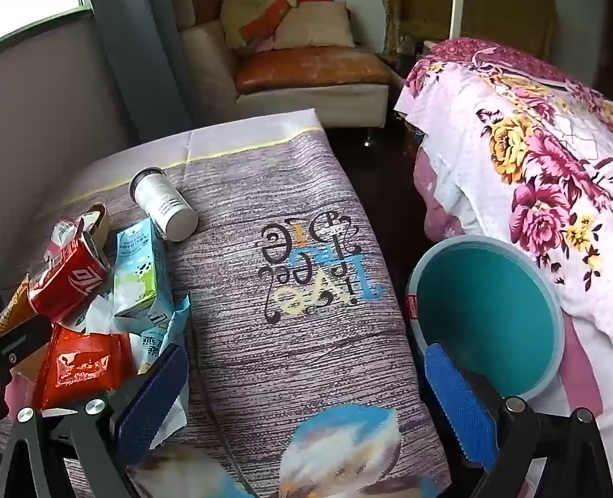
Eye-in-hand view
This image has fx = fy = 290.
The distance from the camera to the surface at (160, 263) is 25.8 cm.
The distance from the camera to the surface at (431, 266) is 34.9 cm.
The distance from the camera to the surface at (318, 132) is 42.5 cm.
